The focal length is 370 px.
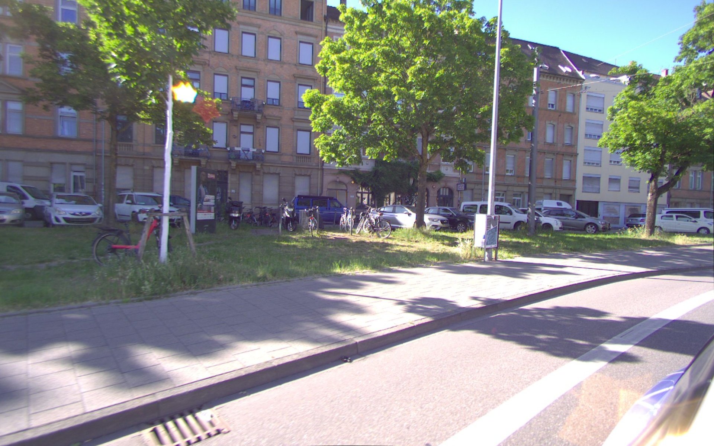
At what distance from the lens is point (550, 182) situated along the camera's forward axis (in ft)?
122

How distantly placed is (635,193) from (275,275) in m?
46.8

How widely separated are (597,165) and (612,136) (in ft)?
65.8

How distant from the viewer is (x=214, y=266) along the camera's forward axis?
693 centimetres

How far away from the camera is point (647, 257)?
41.7ft

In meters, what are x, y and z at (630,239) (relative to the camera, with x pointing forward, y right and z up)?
(17.72, 13.34, -0.95)

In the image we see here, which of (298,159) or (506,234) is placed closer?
(506,234)

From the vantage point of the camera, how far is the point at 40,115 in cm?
2471

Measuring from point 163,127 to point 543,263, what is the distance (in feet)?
39.0

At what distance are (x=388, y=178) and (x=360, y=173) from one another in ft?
8.89

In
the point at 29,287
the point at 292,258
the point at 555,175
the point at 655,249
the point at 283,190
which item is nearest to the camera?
the point at 29,287

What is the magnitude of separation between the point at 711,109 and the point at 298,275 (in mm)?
21083

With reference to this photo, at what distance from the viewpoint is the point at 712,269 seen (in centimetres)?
1127

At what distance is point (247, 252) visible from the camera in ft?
31.3

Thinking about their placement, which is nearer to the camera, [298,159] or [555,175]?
[298,159]

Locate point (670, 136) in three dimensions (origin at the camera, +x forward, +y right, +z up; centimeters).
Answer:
(1746, 1504, 373)

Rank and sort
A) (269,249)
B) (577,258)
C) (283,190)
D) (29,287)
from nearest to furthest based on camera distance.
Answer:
(29,287) < (269,249) < (577,258) < (283,190)

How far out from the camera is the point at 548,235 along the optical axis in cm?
1767

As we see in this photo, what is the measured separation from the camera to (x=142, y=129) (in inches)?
1042

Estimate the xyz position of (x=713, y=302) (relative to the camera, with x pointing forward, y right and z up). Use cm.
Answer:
(656, 642, -143)

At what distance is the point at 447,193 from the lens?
34.0m

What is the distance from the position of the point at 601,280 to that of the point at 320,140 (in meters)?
10.0

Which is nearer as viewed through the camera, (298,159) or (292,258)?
(292,258)
